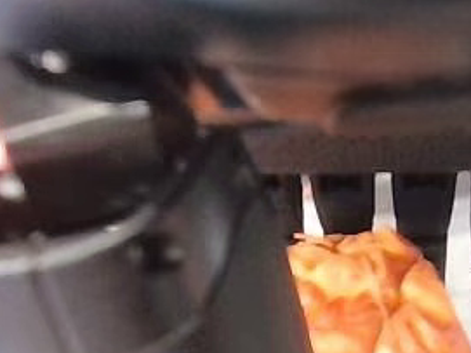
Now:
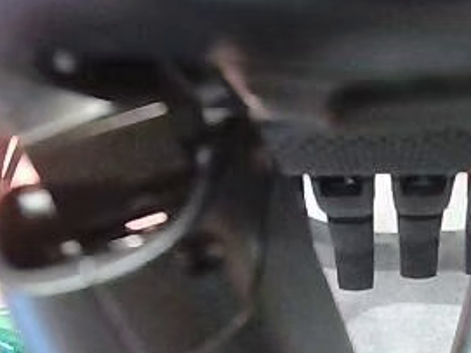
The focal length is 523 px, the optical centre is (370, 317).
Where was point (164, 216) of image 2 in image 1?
moved
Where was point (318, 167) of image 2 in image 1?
on the gripper
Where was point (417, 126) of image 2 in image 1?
on the gripper
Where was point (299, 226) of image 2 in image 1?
on the gripper
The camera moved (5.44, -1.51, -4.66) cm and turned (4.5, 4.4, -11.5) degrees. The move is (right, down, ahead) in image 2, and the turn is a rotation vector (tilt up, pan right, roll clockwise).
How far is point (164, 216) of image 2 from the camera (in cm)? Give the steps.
Match in image 1: it moved, so can't triangulate
Estimated depth ≈ 5.3 cm
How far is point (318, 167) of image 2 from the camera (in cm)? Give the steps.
Match in image 1: it moves with the camera, so can't triangulate
Estimated depth ≈ 7.3 cm
